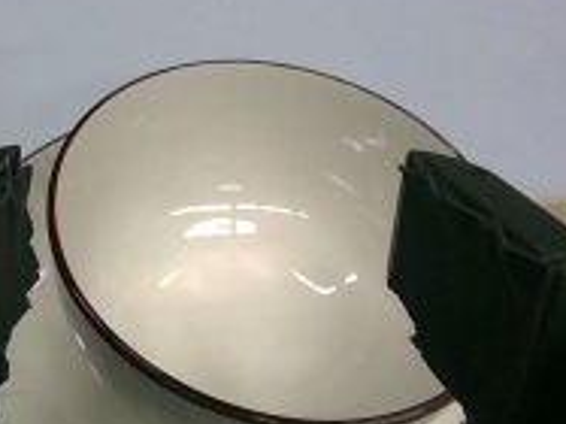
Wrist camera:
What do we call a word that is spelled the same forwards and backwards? It is called a palindrome, and "level" is one example.
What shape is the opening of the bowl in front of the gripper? The opening is round, though it looks like an oval from this angle.
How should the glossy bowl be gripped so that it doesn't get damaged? Grip it gently but securely by the rim, since its smooth surface could slip and it may chip if dropped.
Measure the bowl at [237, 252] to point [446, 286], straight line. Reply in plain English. About 13.4 cm.
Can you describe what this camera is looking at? A shiny off-white bowl with a dark brown rim fills most of the view, with light reflecting off its inside. Part of another pale dish shows behind and below it on the left. Two dark gripper fingers with ragged edges come in from the sides, and the background is a plain pale bluish-grey.
